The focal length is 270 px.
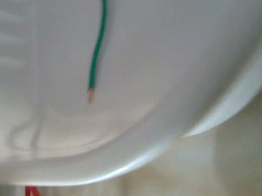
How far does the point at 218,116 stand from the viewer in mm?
99

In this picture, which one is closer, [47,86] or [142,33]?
[142,33]

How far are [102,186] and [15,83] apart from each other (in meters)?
0.090

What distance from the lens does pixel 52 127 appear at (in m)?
0.159

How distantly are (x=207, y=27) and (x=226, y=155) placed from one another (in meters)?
0.049

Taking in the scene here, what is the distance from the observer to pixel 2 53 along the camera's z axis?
0.167 metres

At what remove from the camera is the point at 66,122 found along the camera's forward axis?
0.152m

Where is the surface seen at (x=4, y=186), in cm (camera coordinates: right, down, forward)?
(-9.5, 6.7, 18.7)

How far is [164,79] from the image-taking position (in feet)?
0.382

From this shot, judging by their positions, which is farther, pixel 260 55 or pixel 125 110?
pixel 125 110

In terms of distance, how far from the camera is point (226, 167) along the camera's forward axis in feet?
0.319

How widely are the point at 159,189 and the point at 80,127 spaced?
5.5 centimetres

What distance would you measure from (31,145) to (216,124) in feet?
0.376

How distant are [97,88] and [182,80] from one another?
0.155 feet

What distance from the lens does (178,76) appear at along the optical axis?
0.370 feet

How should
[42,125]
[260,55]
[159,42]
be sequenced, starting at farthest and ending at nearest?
[42,125], [159,42], [260,55]

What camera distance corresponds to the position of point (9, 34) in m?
0.173

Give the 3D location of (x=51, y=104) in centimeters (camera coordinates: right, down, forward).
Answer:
(-5.0, 0.4, 16.2)

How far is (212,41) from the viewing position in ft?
0.345

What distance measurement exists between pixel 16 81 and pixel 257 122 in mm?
141

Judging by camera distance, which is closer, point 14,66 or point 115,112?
point 115,112

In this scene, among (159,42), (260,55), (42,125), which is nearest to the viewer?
(260,55)

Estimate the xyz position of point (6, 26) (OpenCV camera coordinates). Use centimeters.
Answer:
(-8.4, -4.9, 17.4)
